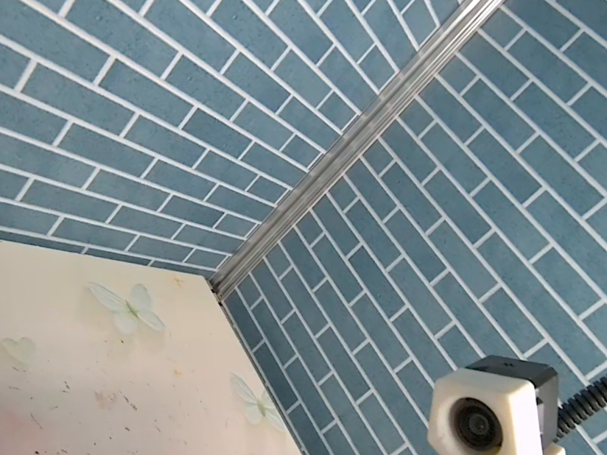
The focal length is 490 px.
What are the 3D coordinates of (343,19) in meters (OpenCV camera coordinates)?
(0.049, -0.244, 0.671)

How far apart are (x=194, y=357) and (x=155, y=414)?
135mm

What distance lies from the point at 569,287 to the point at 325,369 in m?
0.384

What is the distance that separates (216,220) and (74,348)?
327 millimetres

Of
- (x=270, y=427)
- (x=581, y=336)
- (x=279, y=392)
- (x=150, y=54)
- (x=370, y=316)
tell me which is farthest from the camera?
(x=279, y=392)

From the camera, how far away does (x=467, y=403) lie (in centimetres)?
16.4

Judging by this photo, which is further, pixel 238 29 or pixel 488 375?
pixel 238 29

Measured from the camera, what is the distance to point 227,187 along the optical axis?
0.775 metres

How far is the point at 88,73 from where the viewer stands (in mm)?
517

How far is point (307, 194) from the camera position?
87.8 centimetres

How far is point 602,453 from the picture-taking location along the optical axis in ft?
2.010

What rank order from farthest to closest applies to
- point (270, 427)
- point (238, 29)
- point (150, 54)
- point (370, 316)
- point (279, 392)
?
point (279, 392), point (370, 316), point (270, 427), point (238, 29), point (150, 54)

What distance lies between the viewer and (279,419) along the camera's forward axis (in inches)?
29.78

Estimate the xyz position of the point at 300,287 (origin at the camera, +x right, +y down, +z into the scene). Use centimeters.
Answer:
(-0.7, 10.6, 87.2)

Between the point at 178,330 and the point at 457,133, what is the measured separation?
50.4cm

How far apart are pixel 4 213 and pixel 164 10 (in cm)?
28.5

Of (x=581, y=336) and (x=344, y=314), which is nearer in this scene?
(x=581, y=336)

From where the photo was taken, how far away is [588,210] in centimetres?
67.2

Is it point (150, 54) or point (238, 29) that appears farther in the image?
point (238, 29)

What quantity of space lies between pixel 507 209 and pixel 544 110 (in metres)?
0.137

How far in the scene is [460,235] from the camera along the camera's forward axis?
0.749 meters

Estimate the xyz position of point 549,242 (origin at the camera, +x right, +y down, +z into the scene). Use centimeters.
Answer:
(33.4, 2.5, 68.8)

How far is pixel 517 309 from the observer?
0.692 m
